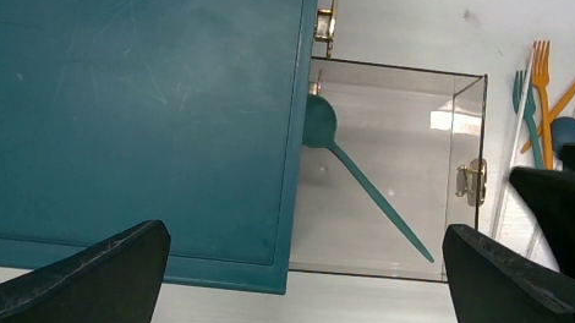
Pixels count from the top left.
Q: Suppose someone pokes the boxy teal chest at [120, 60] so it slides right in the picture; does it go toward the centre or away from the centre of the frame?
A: toward the centre
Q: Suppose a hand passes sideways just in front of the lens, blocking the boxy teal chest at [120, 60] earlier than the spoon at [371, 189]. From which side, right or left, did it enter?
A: left
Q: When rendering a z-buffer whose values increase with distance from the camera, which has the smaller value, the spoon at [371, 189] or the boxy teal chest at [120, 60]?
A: the boxy teal chest
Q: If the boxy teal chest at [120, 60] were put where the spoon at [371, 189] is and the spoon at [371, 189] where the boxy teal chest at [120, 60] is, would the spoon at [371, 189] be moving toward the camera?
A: yes
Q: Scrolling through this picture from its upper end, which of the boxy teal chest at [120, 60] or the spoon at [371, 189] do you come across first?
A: the boxy teal chest
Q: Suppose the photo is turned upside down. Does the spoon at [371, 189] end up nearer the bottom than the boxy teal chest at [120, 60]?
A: no
